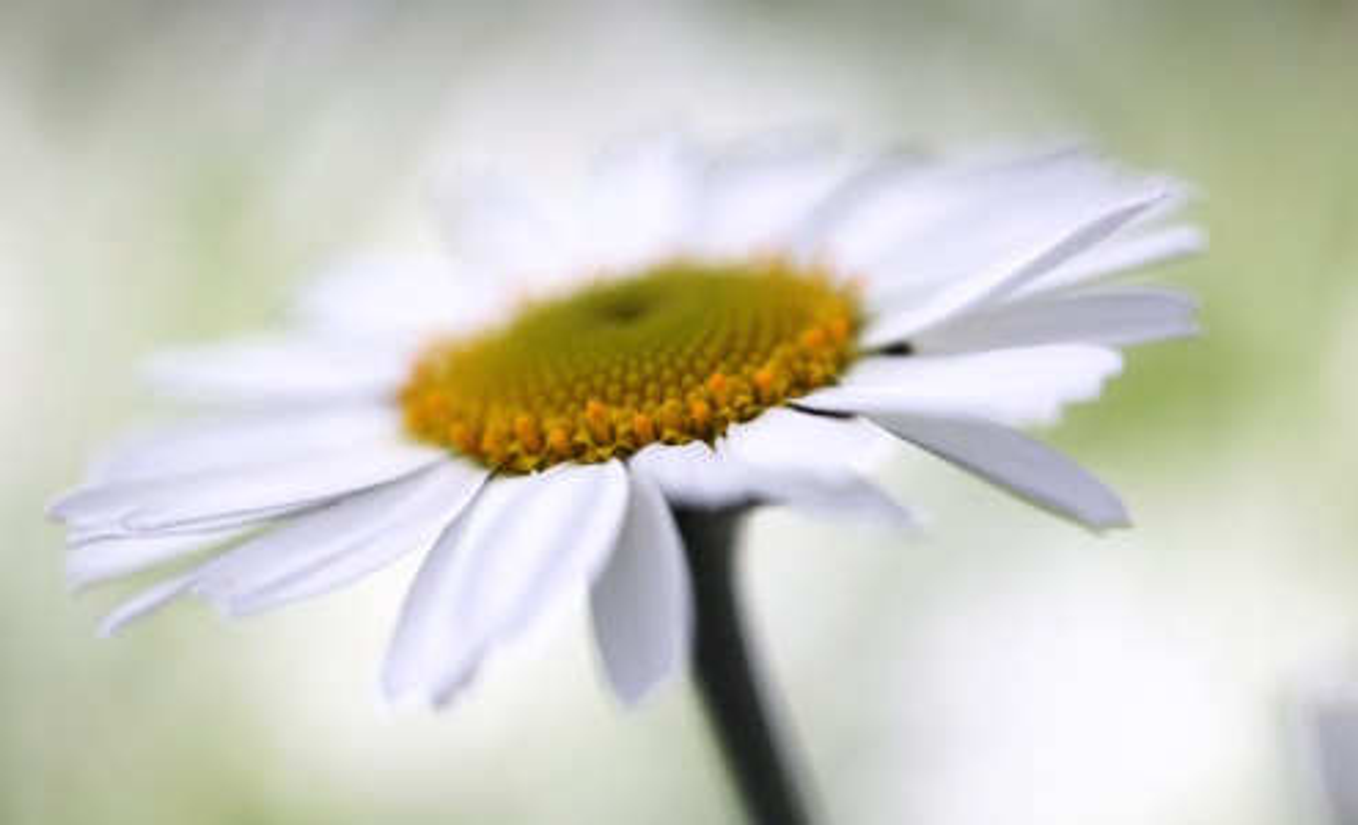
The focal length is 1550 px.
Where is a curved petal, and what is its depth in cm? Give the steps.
Location: (237, 488)
Endpoints: (53, 515), (443, 455)
Apparent span = √((443 − 53)² + (515 − 455)²) = 395 px
Actual span ≈ 1.5 cm
Distance = focal length × actual span ÷ apparent span = 1550 × 1.5 ÷ 395 = 5.9 cm
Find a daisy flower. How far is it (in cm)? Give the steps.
Location: (636, 391)
Endpoints: (75, 540), (1197, 235)
Apparent span = √((1197 − 75)² + (540 − 235)²) = 1163 px
Actual span ≈ 4.5 cm
Distance = focal length × actual span ÷ apparent span = 1550 × 4.5 ÷ 1163 = 6.0 cm
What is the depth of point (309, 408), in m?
0.073
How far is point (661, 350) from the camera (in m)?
0.062
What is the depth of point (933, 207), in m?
0.072
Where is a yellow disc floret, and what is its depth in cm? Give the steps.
Location: (633, 364)
Endpoints: (408, 419), (853, 314)
Apparent span = √((853 − 408)² + (419 − 314)²) = 457 px
Actual span ≈ 1.9 cm
Distance = focal length × actual span ÷ apparent span = 1550 × 1.9 ÷ 457 = 6.4 cm
